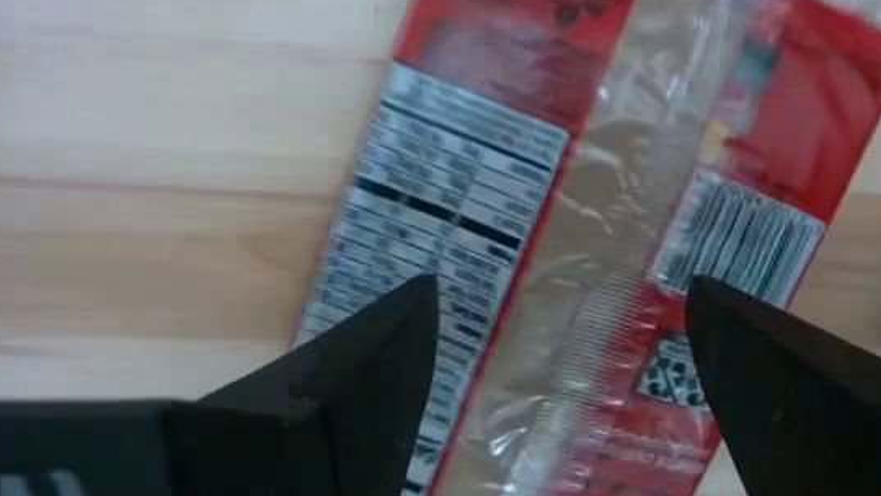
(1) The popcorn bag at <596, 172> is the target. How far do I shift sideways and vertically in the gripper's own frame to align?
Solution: 7 mm right, 24 mm up
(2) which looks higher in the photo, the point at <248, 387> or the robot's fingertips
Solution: the robot's fingertips
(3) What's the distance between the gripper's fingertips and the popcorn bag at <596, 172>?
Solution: 27 mm
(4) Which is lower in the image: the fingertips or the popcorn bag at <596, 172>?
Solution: the fingertips
